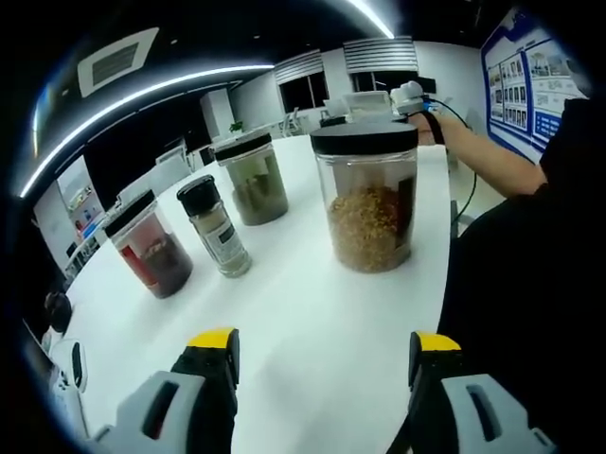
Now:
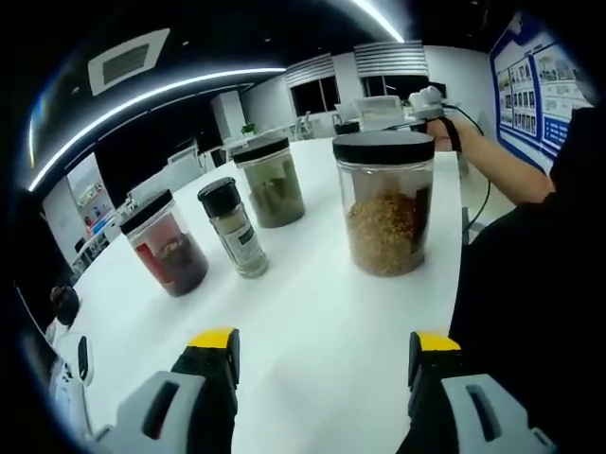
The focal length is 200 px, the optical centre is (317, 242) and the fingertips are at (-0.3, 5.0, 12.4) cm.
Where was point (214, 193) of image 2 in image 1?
[193, 191]
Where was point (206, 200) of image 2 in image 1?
[186, 198]
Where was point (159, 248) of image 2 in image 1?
[144, 249]
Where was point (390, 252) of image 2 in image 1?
[373, 247]
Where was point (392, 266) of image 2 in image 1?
[376, 262]
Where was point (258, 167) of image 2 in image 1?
[241, 164]
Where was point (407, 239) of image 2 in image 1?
[391, 233]
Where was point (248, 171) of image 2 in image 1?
[231, 169]
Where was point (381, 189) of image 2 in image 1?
[363, 183]
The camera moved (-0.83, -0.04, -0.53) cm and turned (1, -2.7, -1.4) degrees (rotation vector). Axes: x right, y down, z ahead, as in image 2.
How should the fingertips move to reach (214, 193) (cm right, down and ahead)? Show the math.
Match in image 1: (193, 191)
Lens distortion: too large to triangulate
Depth ≈ 15.6 cm
Right of the camera ≈ -9.1 cm
Down from the camera ≈ -4.4 cm
From the fingertips = (right, down, depth) - fingertips = (-9.1, -4.4, 15.6) - (-0.3, 5.0, 12.4) = (-8.8, -9.4, 3.2) cm
Between the fingers? no
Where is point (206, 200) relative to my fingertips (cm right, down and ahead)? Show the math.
Match in image 1: (186, 198)
Lens distortion: too large to triangulate
Depth ≈ 15.8 cm
Right of the camera ≈ -10.1 cm
Down from the camera ≈ -3.9 cm
From the fingertips = (right, down, depth) - fingertips = (-10.1, -3.9, 15.8) - (-0.3, 5.0, 12.4) = (-9.8, -8.9, 3.4) cm
Between the fingers? no
